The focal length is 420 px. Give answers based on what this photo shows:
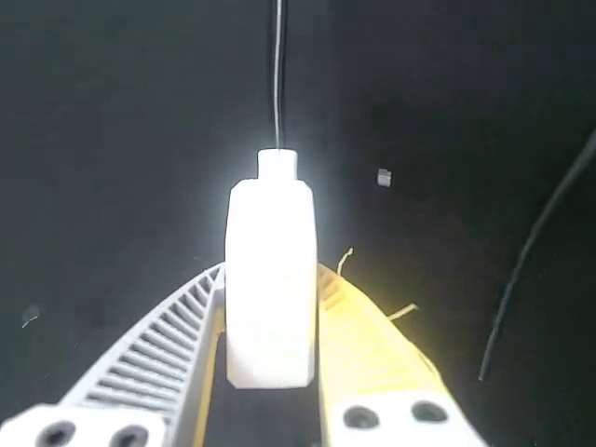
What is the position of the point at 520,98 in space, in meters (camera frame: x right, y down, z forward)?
(0.089, -0.046, 0.163)

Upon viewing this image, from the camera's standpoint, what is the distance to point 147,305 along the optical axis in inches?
8.23

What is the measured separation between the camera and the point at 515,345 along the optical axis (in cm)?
17.1

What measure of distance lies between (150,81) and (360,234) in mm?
117

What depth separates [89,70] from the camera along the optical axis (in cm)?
19.9

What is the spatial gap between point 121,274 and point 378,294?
12.4cm

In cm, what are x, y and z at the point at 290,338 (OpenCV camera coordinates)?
(0.1, 3.2, 11.3)

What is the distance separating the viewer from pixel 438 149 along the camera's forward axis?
0.171m

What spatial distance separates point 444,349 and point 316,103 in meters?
0.117

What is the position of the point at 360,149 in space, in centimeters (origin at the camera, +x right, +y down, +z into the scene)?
(3.1, -2.9, 17.8)

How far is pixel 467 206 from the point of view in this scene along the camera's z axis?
0.566ft

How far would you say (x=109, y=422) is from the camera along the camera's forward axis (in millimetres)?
70

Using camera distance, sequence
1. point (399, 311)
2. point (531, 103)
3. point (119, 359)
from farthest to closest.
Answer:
point (399, 311), point (531, 103), point (119, 359)

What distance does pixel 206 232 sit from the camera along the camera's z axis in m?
0.198

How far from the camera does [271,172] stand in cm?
12.2

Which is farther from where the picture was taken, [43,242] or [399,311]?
[43,242]

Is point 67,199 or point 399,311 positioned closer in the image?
point 399,311

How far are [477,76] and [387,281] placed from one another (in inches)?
3.50

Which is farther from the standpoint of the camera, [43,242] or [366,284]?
[43,242]

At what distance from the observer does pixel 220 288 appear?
0.114 meters

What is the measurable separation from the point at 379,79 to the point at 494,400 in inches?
5.48

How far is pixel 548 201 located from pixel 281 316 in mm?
121

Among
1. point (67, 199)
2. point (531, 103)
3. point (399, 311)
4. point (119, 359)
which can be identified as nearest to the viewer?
point (119, 359)
